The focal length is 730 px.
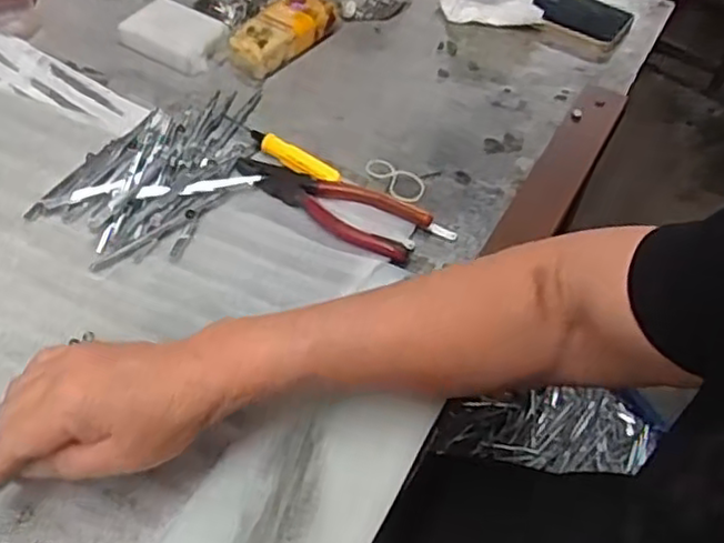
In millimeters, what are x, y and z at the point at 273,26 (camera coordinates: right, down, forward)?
(-76, -210, 636)

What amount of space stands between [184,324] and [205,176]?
0.126m

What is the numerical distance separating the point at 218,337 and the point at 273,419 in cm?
7.0

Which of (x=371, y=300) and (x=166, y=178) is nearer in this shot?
(x=371, y=300)

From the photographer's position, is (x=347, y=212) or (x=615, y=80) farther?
(x=615, y=80)

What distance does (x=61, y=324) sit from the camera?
0.452m

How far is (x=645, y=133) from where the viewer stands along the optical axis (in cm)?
154.5

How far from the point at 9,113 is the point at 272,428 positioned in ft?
1.158

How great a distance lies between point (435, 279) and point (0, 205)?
12.66 inches

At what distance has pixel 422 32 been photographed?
27.45 inches

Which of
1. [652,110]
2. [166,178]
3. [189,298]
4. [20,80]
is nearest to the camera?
[189,298]

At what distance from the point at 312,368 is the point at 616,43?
483mm

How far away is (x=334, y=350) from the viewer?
0.365 metres

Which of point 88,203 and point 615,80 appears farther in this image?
point 615,80

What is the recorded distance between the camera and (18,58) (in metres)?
0.615

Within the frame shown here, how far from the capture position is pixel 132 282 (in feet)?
1.571

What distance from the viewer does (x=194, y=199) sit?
0.516 metres

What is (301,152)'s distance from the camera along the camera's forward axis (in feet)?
1.833

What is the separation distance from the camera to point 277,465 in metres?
0.395

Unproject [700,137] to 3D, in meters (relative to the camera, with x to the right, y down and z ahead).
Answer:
(0.698, -0.277, 1.554)

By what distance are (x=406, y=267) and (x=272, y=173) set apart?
123 mm

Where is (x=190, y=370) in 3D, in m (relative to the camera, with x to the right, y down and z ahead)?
(-0.083, 0.048, 0.349)

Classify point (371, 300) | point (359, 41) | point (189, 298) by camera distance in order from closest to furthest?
1. point (371, 300)
2. point (189, 298)
3. point (359, 41)
